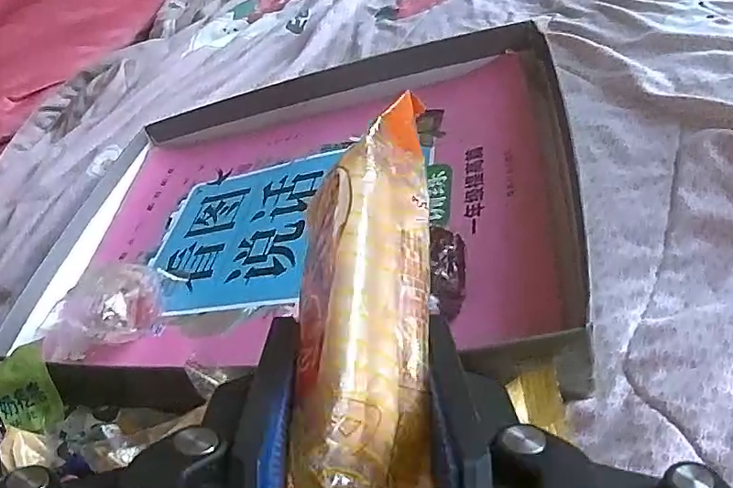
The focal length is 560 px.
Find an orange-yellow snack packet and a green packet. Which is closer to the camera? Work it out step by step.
Orange-yellow snack packet: pixel (360, 487), depth: about 8.4 cm
Green packet: pixel (19, 384), depth: about 22.8 cm
Depths: 8.4 < 22.8
Closer to the camera: orange-yellow snack packet
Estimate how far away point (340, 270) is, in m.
0.10
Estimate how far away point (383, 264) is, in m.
0.10
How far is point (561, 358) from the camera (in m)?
0.16
